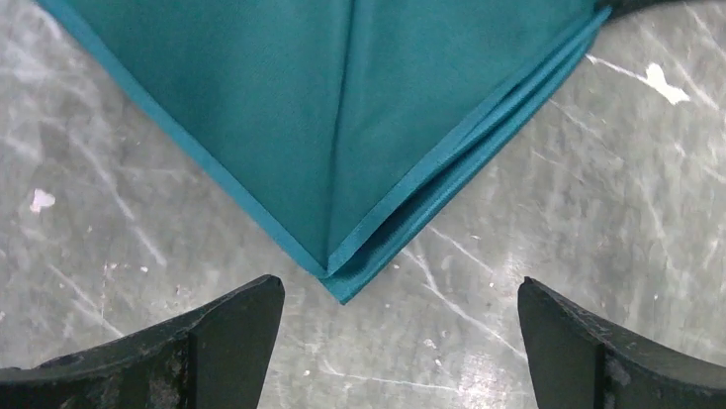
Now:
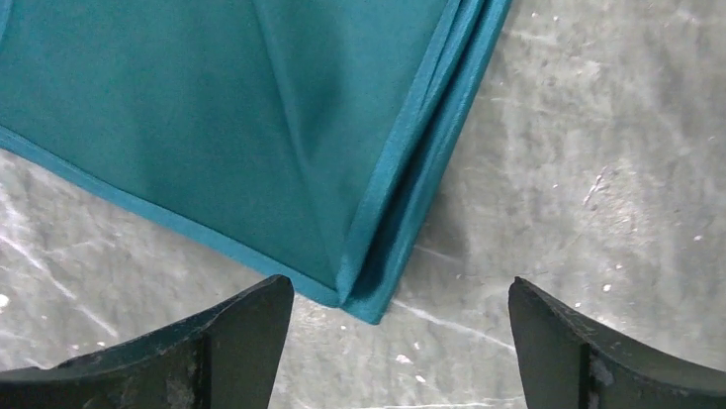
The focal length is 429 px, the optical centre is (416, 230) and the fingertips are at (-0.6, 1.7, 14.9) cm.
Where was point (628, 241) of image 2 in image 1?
[613, 288]
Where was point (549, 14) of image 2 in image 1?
[600, 117]
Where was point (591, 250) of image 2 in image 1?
[588, 288]
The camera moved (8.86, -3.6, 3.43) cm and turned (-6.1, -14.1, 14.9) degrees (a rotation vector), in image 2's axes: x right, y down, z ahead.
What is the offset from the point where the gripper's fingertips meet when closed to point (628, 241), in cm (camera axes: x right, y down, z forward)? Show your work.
In image 1: (613, 288)
Lens distortion: small
With the camera's turn undone = (613, 288) rotated by (6.1, 14.1, -14.9) degrees = (763, 172)
Disparity in x = 763 − 628 = 135 px
Pixels from centre = 763 − 416 = 347 px
Depth = (focal length × move right − pixels from centre × move ahead) ÷ disparity = (429 × 8.86 − 347 × 3.43) ÷ 135 = (3800.94 − 1190.21) ÷ 135 = 2610.73 ÷ 135 = 19.3 cm
Right of the camera = (x − centre x) × depth ÷ focal length = (628 − 416) × 19.3 ÷ 429 = 9.5 cm
Down from the camera = (y − centre y) × depth ÷ focal length = (241 − 230) × 19.3 ÷ 429 = 0.5 cm
From the fingertips = (right, down, depth) − fingertips = (9.5, 0.5, 19.3) − (-0.6, 1.7, 14.9) = (10.1, -1.2, 4.4) cm
Between the fingers? no
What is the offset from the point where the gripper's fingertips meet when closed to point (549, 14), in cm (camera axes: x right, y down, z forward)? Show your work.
In image 1: (600, 117)
Lens distortion: small
With the camera's turn undone = (600, 117) rotated by (6.1, 14.1, -14.9) degrees = (702, -22)
Disparity in x = 702 − 549 = 153 px
Pixels from centre = 702 − 416 = 286 px
Depth = (focal length × move right − pixels from centre × move ahead) ÷ disparity = (429 × 8.86 − 286 × 3.43) ÷ 153 = (3800.94 − 980.98) ÷ 153 = 2819.96 ÷ 153 = 18.4 cm
Right of the camera ≈ 5.8 cm
Down from the camera ≈ -9.4 cm
From the fingertips = (right, down, depth) − fingertips = (5.8, -9.4, 18.4) − (-0.6, 1.7, 14.9) = (6.4, -11.1, 3.5) cm
Between the fingers? no
